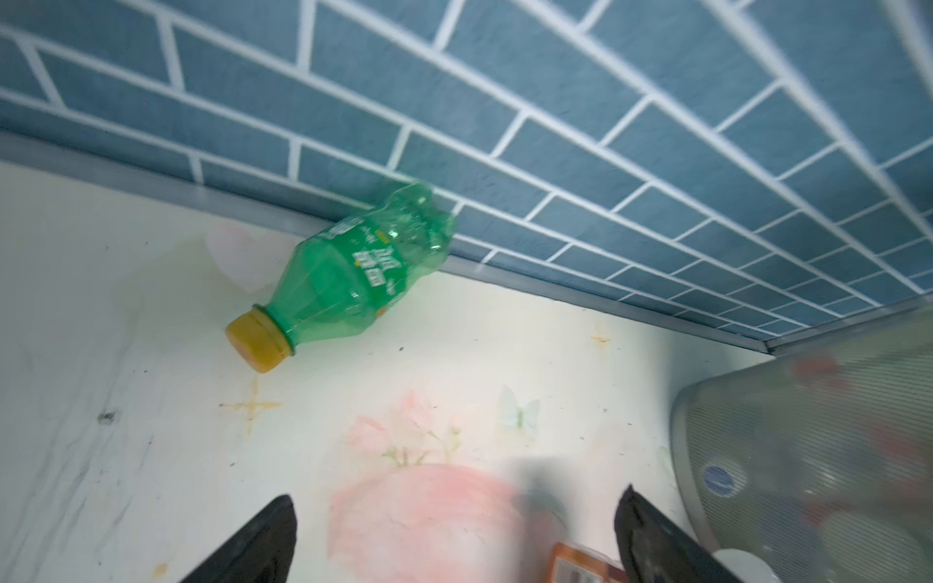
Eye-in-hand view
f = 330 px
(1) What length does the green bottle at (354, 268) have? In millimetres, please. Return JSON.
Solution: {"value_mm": 154}
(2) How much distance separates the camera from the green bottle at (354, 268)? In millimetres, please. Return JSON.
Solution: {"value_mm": 188}
